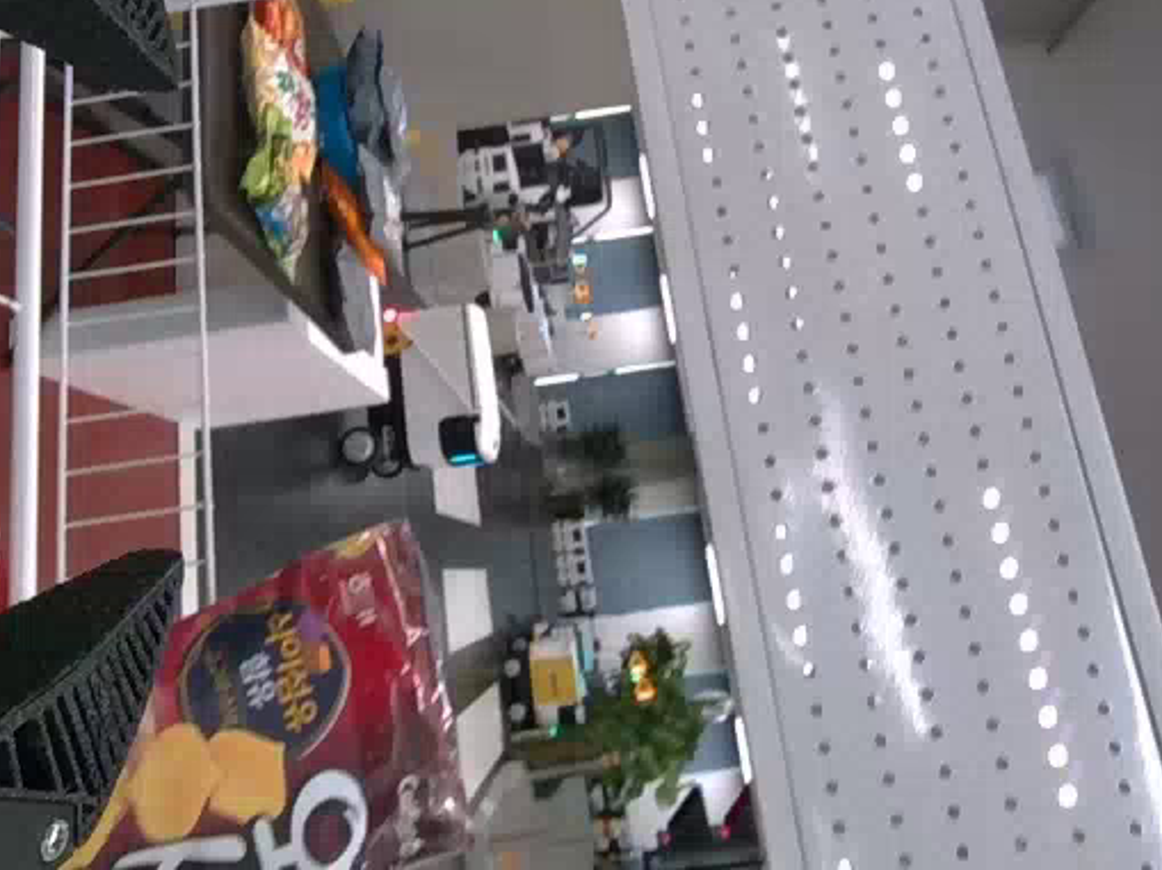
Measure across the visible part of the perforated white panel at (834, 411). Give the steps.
Real span ≈ 19.0 cm
Edges: (695, 437), (1087, 364)
Apparent span = sqrt((1087 - 695)^2 + (437 - 364)^2) = 399 px
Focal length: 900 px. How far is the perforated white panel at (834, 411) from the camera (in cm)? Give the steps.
Distance = focal length * real span / apparent span = 900 * 19.0 / 399 = 42.9 cm
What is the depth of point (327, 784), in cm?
36.2
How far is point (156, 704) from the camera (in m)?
0.35
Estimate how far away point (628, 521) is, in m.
6.92
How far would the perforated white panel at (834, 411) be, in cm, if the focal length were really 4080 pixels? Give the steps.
Distance = focal length * real span / apparent span = 4080 * 19.0 / 399 = 194.3 cm
